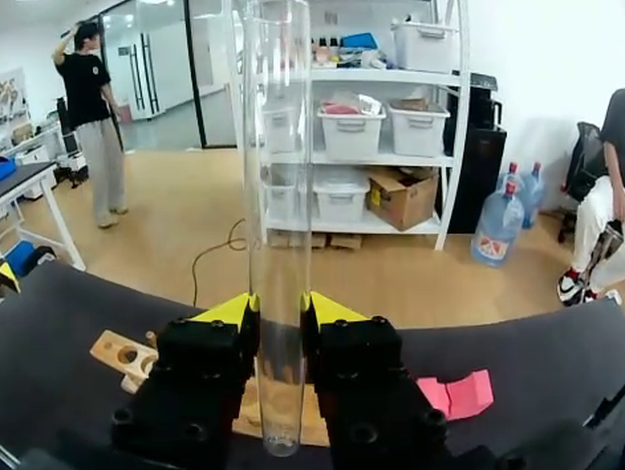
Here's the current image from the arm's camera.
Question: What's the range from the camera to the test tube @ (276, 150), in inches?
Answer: 3.3 inches

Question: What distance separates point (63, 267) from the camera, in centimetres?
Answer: 39.8 centimetres

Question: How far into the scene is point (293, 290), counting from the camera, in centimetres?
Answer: 9.5 centimetres

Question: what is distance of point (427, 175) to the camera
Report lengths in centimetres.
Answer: 145.4 centimetres

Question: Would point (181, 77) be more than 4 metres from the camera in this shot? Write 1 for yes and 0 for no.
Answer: 0

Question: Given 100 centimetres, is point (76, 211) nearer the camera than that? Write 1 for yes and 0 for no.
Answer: 0

